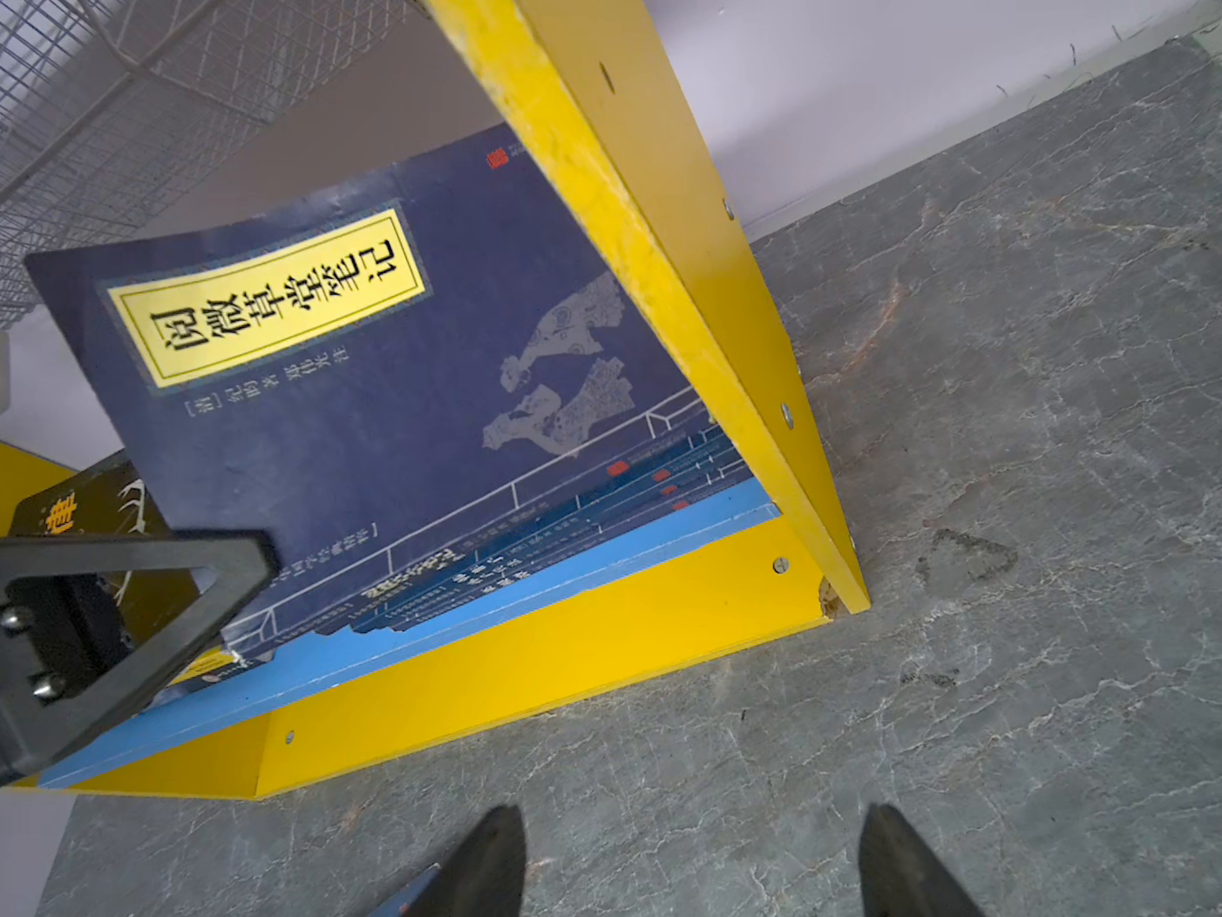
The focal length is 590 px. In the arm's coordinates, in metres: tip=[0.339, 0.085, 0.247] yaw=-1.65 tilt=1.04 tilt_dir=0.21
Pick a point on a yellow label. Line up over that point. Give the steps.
Yellow label: at (207, 321)
Going straight down, the gripper lands at: (900, 845)
Error right in the image ~ -0.161 m
Error up in the image ~ 0.145 m
Image right, in the arm's axes = (cos(yaw), sin(yaw)) = (cos(-1.65), sin(-1.65)) = (-0.079, -0.997)
Image up, in the arm's axes = (-sin(yaw), cos(yaw)) = (0.997, -0.079)
Move = error right * image right + error up * image up = -0.161 * (-0.079, -0.997) + 0.145 * (0.997, -0.079) = (0.157, 0.149) m
New position = tip + move = (0.339, 0.085) + (0.157, 0.149) = (0.496, 0.234) m
Distance to move = sqrt(0.157**2 + 0.149**2) = 0.216 m
Lined up before the move (within 0.02 m)? 0.216 >= 0.02, so no
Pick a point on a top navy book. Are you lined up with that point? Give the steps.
Top navy book: at (381, 364)
Going straight down, the gripper lands at: (900, 845)
Error right in the image ~ -0.119 m
Error up in the image ~ 0.139 m
Image right, in the arm's axes = (cos(yaw), sin(yaw)) = (cos(-1.65), sin(-1.65)) = (-0.079, -0.997)
Image up, in the arm's axes = (-sin(yaw), cos(yaw)) = (0.997, -0.079)
Move = error right * image right + error up * image up = -0.119 * (-0.079, -0.997) + 0.139 * (0.997, -0.079) = (0.148, 0.108) m
New position = tip + move = (0.339, 0.085) + (0.148, 0.108) = (0.487, 0.193) m
Distance to move = sqrt(0.148**2 + 0.108**2) = 0.183 m
Lined up (within 0.02 m)? 0.183 >= 0.02, so no
